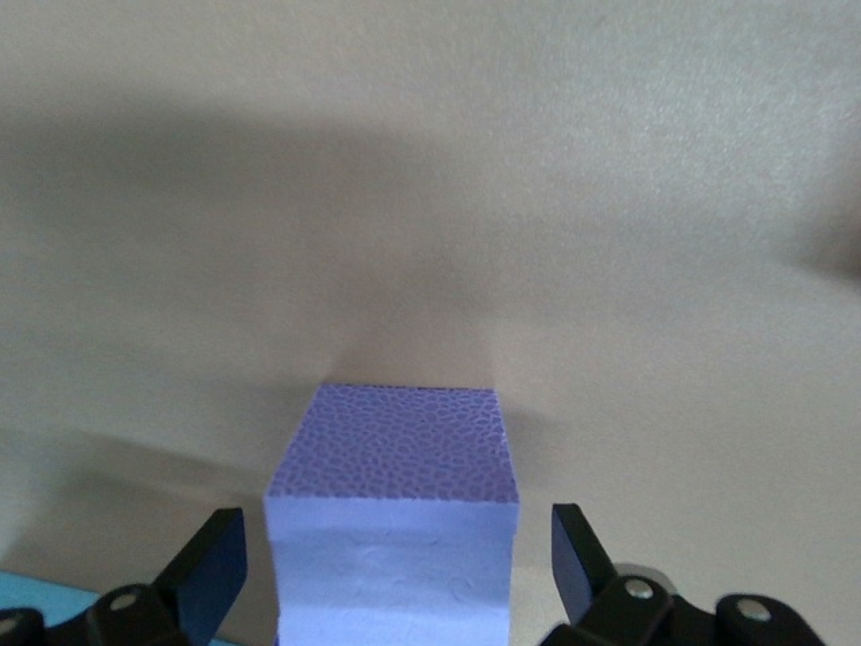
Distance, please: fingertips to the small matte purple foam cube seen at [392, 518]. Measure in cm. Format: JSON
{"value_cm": 4.6}

